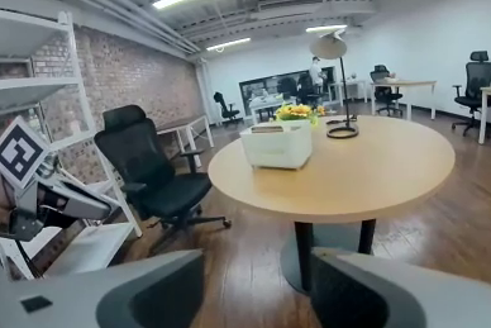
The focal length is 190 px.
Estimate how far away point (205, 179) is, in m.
1.374
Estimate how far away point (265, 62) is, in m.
5.275
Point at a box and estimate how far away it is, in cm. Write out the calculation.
Location: (277, 146)
Edge pixels: (275, 120), (280, 167)
Apparent span = √((280 − 275)² + (167 − 120)²) = 47 px
True span ≈ 13.7 cm
Distance = focal length × true span / apparent span = 190 × 13.7 / 47 = 55.4 cm
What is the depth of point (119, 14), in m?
1.988
